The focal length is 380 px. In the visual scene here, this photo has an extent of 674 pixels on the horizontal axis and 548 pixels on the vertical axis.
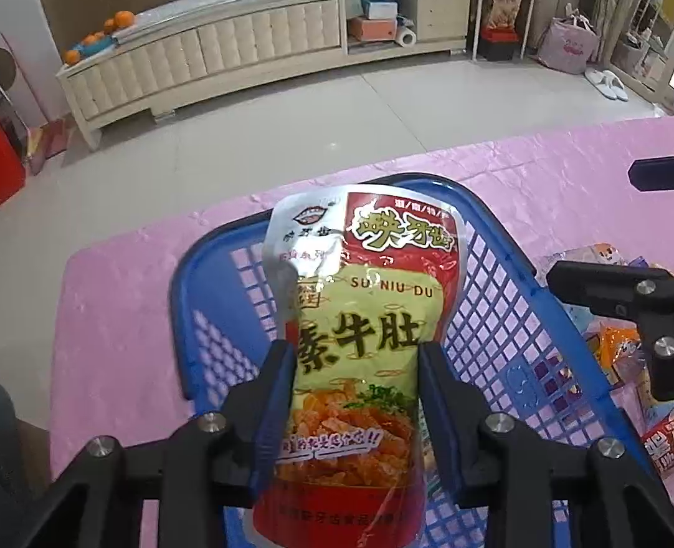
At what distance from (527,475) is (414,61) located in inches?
65.25

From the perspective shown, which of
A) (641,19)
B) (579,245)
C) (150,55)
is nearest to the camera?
(579,245)

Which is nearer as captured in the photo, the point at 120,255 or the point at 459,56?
the point at 120,255

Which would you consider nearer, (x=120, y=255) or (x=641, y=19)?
(x=120, y=255)

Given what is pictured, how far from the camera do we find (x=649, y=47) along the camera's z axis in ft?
4.38

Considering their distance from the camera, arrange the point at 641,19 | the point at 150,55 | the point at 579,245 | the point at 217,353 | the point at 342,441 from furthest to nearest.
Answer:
the point at 641,19
the point at 150,55
the point at 579,245
the point at 217,353
the point at 342,441

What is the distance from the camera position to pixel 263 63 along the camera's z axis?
3.983 ft

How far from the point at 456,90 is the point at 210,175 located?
926 mm

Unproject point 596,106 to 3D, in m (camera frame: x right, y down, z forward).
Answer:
(1.073, -0.682, 1.202)

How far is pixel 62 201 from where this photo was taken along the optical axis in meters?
1.04

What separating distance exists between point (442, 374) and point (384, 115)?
1195 mm

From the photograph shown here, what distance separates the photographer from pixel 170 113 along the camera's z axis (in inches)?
49.61

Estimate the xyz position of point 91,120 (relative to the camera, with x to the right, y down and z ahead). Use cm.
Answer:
(-92.9, -55.4, 112.9)

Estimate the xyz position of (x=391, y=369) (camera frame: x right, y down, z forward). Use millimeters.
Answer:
(16, 29, 112)

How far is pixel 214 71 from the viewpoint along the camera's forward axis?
116.7cm

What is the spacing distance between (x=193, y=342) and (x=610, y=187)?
465 millimetres

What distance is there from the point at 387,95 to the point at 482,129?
362mm

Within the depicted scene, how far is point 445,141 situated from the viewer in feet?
3.52

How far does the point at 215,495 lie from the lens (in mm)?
65

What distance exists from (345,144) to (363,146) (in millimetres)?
54

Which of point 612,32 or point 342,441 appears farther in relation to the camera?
point 612,32

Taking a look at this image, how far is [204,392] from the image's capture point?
0.16m

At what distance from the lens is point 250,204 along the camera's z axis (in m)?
0.39
